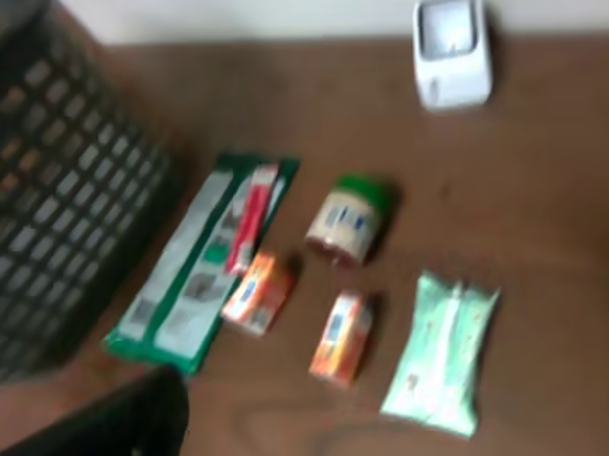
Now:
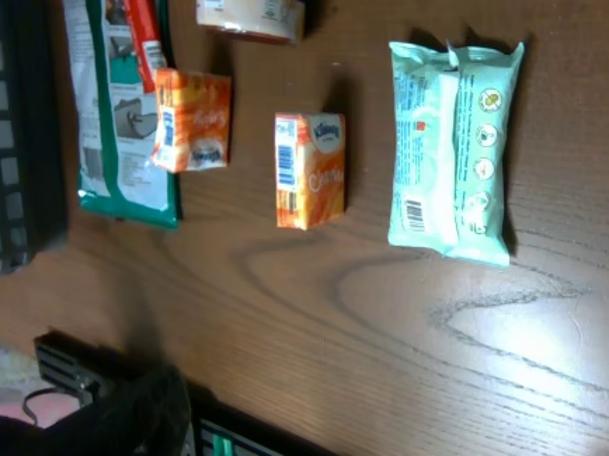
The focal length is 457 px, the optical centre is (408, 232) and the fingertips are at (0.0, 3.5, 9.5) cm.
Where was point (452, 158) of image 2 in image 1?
[446, 348]
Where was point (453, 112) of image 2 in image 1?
[453, 320]
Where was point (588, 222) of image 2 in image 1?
[532, 406]
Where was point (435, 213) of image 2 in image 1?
[426, 386]
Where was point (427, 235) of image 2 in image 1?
[415, 403]
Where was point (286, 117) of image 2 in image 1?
[347, 296]
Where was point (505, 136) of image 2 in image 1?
[482, 341]
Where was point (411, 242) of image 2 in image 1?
[401, 410]
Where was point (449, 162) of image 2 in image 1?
[444, 350]
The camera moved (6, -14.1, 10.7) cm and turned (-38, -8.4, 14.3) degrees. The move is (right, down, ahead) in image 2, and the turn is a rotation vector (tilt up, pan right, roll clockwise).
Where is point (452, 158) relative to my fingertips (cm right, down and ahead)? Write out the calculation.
Match in image 1: (446, 348)
Lens distortion: small
Without the rotation = (446, 348) rotated by (38, 8.4, -14.3) degrees = (511, 8)
Shift in y = 8 - 158 = -150 px
Pixels from centre = 8 - 232 = -224 px
Depth = (focal length · move down - pixels from centre · move ahead) / shift = (457 · (-14.1) - (-224) · 10.7) / (-150) = (-6443.7 - (-2396.8)) / (-150) = -4046.9 / (-150) = 27.0 cm
Right of the camera = (x - centre x) · depth / focal length = (452 - 408) · 27.0 / 457 = 2.6 cm
Down from the camera = (y - centre y) · depth / focal length = (158 - 232) · 27.0 / 457 = -4.4 cm
Offset = (right, down, depth) - fingertips = (2.6, -4.4, 27.0) - (0.0, 3.5, 9.5) = (2.6, -7.9, 17.5) cm
Between the fingers? no
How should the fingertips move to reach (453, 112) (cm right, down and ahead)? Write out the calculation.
Match in image 1: (453, 320)
Lens distortion: small
Without the rotation = (453, 320) rotated by (38, 8.4, -14.3) degrees = (514, -28)
Shift in y = -28 - 112 = -140 px
Pixels from centre = -28 - 232 = -260 px
Depth = (focal length · move down - pixels from centre · move ahead) / shift = (457 · (-14.1) - (-260) · 10.7) / (-140) = (-6443.7 - (-2782)) / (-140) = -3661.7 / (-140) = 26.2 cm
Right of the camera = (x - centre x) · depth / focal length = (453 - 408) · 26.2 / 457 = 2.6 cm
Down from the camera = (y - centre y) · depth / focal length = (112 - 232) · 26.2 / 457 = -6.9 cm
Offset = (right, down, depth) - fingertips = (2.6, -6.9, 26.2) - (0.0, 3.5, 9.5) = (2.6, -10.4, 16.7) cm
Between the fingers? no
